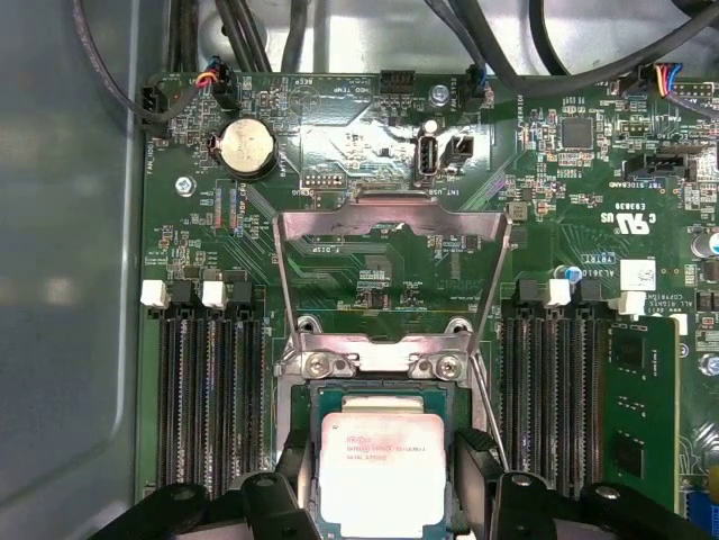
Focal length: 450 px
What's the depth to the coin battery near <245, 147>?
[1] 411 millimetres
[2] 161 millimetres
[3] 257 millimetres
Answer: 2
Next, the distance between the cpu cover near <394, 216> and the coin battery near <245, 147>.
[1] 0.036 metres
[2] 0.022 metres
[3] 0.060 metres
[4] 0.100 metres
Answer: 3
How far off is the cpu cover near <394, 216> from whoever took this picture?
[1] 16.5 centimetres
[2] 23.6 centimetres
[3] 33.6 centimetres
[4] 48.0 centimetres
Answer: 1
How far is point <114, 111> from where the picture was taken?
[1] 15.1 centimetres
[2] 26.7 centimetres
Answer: 1
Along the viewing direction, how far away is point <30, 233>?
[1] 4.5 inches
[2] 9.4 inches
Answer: 1
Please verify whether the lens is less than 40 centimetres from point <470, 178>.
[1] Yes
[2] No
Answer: 1
